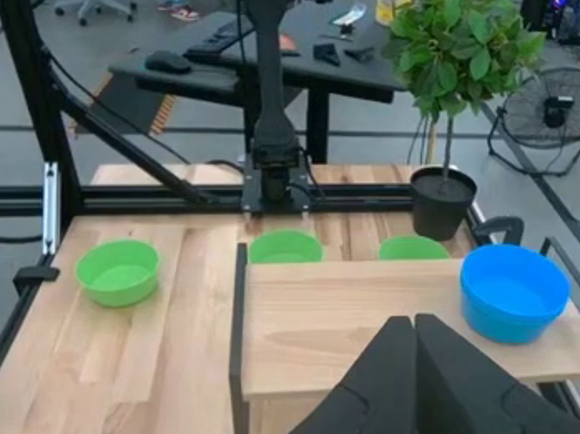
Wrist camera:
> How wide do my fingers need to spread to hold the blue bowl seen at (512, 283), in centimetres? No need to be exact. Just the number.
12
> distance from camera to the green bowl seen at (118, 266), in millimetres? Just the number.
833
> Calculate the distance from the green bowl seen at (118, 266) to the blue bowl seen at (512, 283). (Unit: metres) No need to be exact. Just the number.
0.59
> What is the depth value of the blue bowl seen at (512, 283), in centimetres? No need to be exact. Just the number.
65
